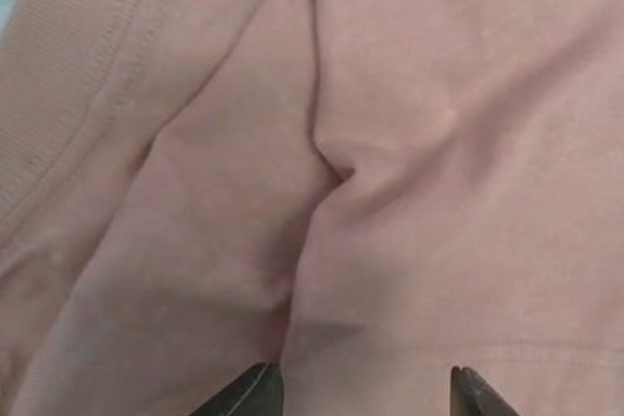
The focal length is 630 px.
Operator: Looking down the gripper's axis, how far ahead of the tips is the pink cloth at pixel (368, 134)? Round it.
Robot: The pink cloth at pixel (368, 134): 6 cm.
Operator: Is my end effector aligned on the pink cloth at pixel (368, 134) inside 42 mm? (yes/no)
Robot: yes
